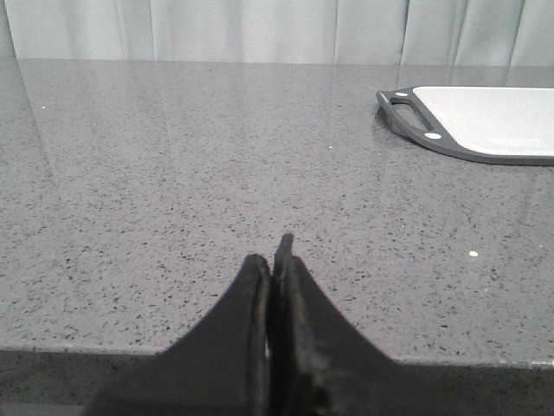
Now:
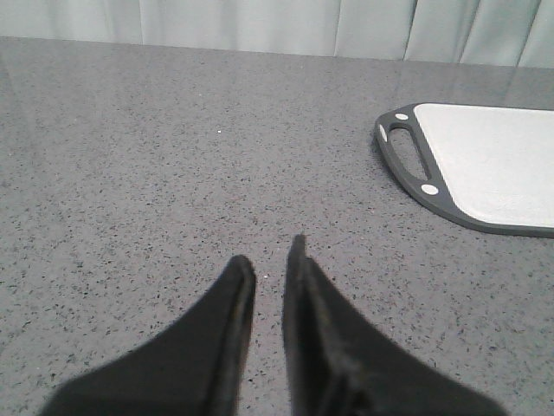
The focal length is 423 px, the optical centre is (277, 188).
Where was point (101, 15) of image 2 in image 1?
[117, 35]
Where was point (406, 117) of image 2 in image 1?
[406, 94]
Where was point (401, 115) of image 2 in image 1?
[400, 93]
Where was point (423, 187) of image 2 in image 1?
[427, 135]
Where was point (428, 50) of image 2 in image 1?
[422, 55]
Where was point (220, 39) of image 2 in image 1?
[226, 53]
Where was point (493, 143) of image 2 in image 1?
[492, 108]
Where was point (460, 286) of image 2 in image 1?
[470, 197]
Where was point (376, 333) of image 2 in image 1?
on the gripper
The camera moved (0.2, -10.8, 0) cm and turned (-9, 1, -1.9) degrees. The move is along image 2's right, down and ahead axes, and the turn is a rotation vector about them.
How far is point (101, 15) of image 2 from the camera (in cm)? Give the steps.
Same point in image 1: (117, 35)
Lens distortion: small
Corrected for the turn = (117, 35) rotated by (9, -1, 1.9) degrees = (103, -53)
Disparity in y = -53 − 15 = -68 px
Pixels from centre = -53 − 188 = -241 px
Depth = (focal length × move down − pixels from centre × move ahead) / disparity = (423 × (-10.8) − (-241) × 0) / (-68) = (-4568.4 − 0) / (-68) = -4568.4 / (-68) = 67.2 cm
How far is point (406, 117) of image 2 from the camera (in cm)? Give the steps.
Same point in image 1: (406, 94)
Lens distortion: small
Corrected for the turn = (406, 94) rotated by (9, -1, 1.9) degrees = (408, 26)
Disparity in y = 26 − 117 = -91 px
Pixels from centre = 26 − 188 = -162 px
Depth = (focal length × move down − pixels from centre × move ahead) / disparity = (423 × (-10.8) − (-162) × 0) / (-91) = (-4568.4 − 0) / (-91) = -4568.4 / (-91) = 50.2 cm
